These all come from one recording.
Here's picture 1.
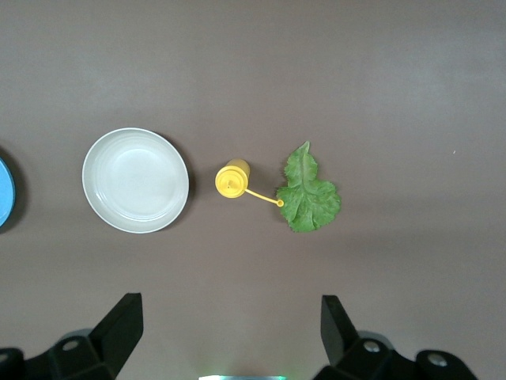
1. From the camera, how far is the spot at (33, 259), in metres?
0.623
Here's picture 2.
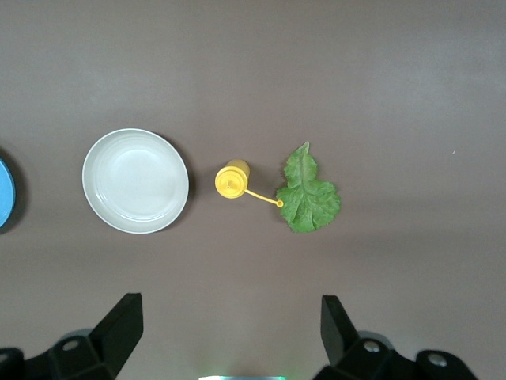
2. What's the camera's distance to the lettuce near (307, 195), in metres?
0.574
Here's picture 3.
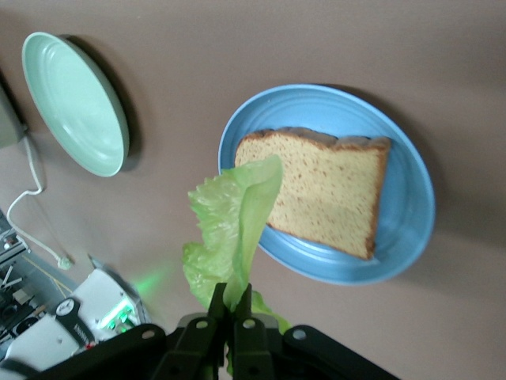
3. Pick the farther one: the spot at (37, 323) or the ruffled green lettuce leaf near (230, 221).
spot at (37, 323)
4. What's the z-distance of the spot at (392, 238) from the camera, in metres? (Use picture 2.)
0.607
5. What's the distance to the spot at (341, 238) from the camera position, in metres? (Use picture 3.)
0.278
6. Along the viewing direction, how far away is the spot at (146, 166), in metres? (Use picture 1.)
0.578
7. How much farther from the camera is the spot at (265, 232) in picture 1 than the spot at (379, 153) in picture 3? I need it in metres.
0.383
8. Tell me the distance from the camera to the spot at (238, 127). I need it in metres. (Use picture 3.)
0.284
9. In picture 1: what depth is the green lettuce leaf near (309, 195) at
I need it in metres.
0.574
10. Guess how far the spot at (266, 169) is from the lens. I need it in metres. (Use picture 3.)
0.137
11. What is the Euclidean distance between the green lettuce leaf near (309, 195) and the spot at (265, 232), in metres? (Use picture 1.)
0.114
